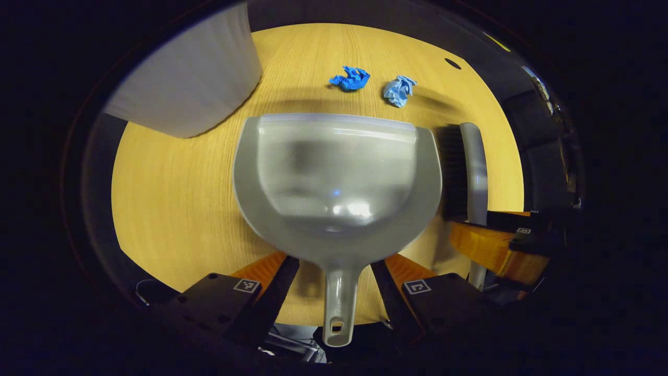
Operator: Does pixel 439,285 appear deeper in the image than pixel 198,238?
Robot: No
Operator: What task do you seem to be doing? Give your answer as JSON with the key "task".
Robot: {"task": "sweeping crumpled blue scraps off a table with a dustpan and brush"}
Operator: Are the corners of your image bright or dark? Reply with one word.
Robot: Dark
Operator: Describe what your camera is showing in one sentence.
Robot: A grey dustpan is held over a light wooden table with two crumpled blue pieces near the far side, a brush on the right and a white container at the upper left.
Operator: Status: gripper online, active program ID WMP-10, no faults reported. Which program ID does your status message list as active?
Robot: The active program ID is WMP-10.
